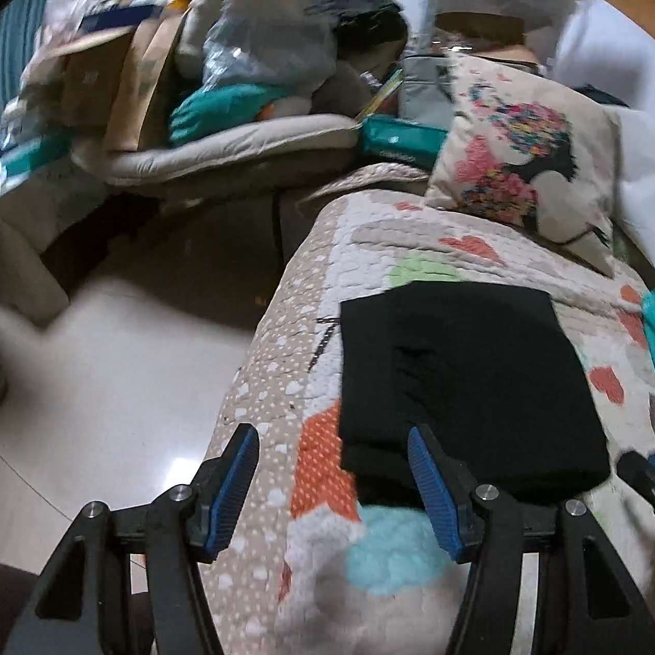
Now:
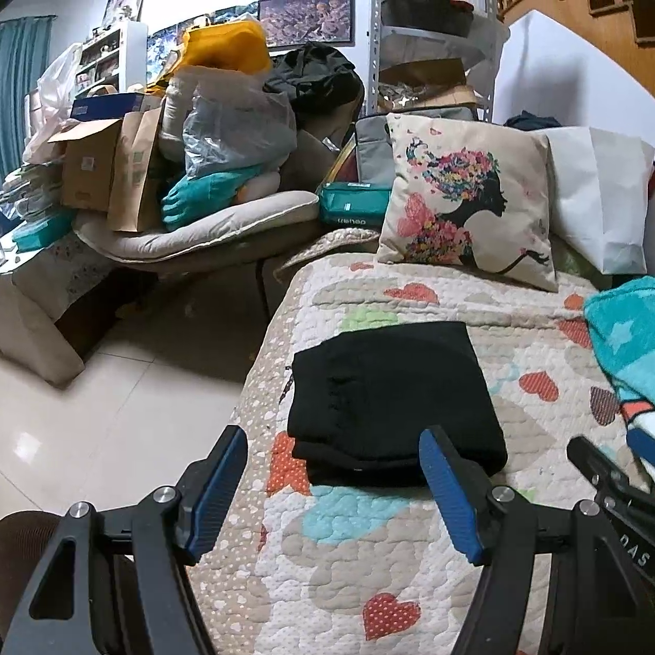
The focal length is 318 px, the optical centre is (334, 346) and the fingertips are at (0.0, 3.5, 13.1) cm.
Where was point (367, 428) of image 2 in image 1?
[448, 429]
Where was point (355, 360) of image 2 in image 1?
[435, 326]
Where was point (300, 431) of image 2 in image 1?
[352, 425]
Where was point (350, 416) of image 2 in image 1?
[426, 411]
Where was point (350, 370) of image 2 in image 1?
[428, 339]
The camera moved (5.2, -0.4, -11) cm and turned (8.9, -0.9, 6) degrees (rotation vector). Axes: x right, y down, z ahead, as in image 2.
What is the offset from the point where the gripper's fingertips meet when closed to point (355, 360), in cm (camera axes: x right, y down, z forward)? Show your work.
Match in image 1: (435, 326)
Lens distortion: small
Without the rotation = (435, 326) rotated by (-8.9, 0.9, -6) degrees = (440, 365)
Shift in x = 440 − 355 = 85 px
Pixels from centre = 440 − 334 = 106 px
Depth = (focal length × move right − pixels from centre × move ahead) / shift = (318 × 5.2 − 106 × (-11)) / 85 = (1653.6 − (-1166)) / 85 = 2819.6 / 85 = 33.2 cm
Right of the camera = (x − centre x) × depth / focal length = (355 − 334) × 33.2 / 318 = 2.2 cm
Down from the camera = (y − centre y) × depth / focal length = (360 − 346) × 33.2 / 318 = 1.5 cm
From the fingertips = (right, down, depth) − fingertips = (2.2, 1.5, 33.2) − (0.0, 3.5, 13.1) = (2.2, -2.0, 20.1) cm
Between the fingers? no
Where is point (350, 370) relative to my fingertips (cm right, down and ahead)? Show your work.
Match in image 1: (428, 339)
Lens distortion: small
Without the rotation = (428, 339) rotated by (-8.9, 0.9, -6) degrees = (435, 378)
Shift in x = 435 − 350 = 85 px
Pixels from centre = 435 − 334 = 101 px
Depth = (focal length × move right − pixels from centre × move ahead) / shift = (318 × 5.2 − 101 × (-11)) / 85 = (1653.6 − (-1111)) / 85 = 2764.6 / 85 = 32.5 cm
Right of the camera = (x − centre x) × depth / focal length = (350 − 334) × 32.5 / 318 = 1.6 cm
Down from the camera = (y − centre y) × depth / focal length = (370 − 346) × 32.5 / 318 = 2.5 cm
From the fingertips = (right, down, depth) − fingertips = (1.6, 2.5, 32.5) − (0.0, 3.5, 13.1) = (1.6, -1.0, 19.4) cm
Between the fingers? no
